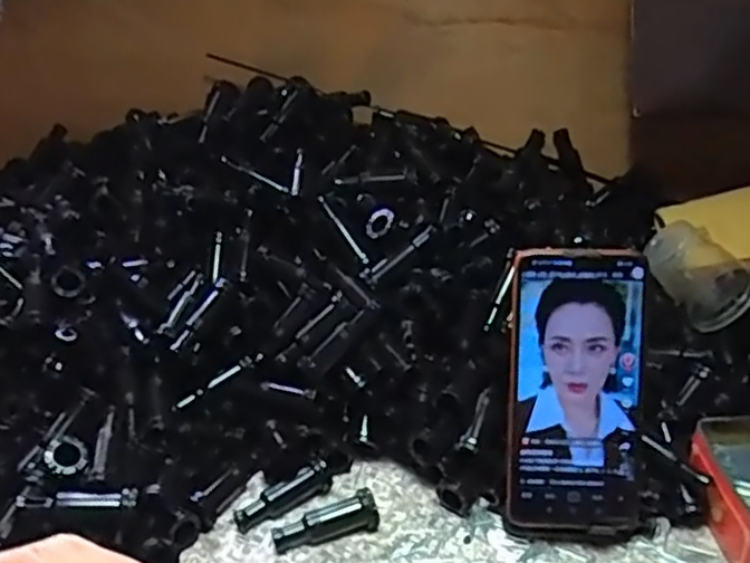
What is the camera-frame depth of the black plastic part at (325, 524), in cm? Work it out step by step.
Opposite edges: (272, 537), (377, 507)
Real size across the view ≈ 6.8 cm
Size in the image = √((377 - 272)² + (537 - 507)²) = 109 px
Focal length ≈ 770 px
Distance = focal length × real size / size in the image = 770 × 6.8 / 109 = 48.0 cm
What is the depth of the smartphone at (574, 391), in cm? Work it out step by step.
Opposite edges: (580, 249), (571, 535)
Real size across the view ≈ 17.0 cm
Size in the image = √((580 - 571)² + (535 - 249)²) = 286 px
Distance = focal length × real size / size in the image = 770 × 17.0 / 286 = 45.8 cm
